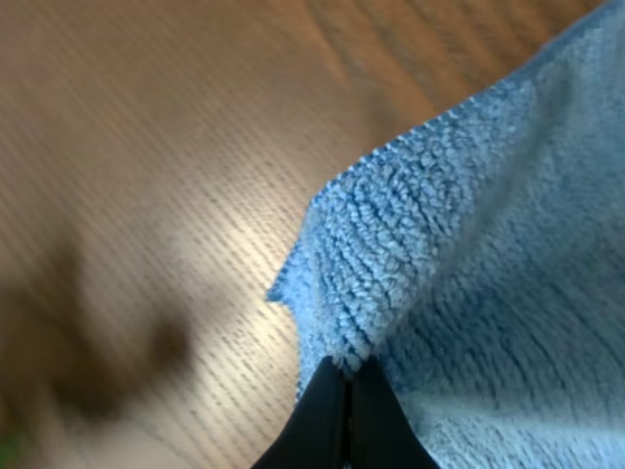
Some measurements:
Out of pixel (552,177) and pixel (128,370), the one further from the camera is pixel (128,370).
The distance from the camera to pixel (216,280) is 20 cm.
In the real scene, pixel (552,177) and pixel (284,130) are separated by 11 cm, point to point.
Looking through the camera, pixel (612,255) is about 15 cm away.
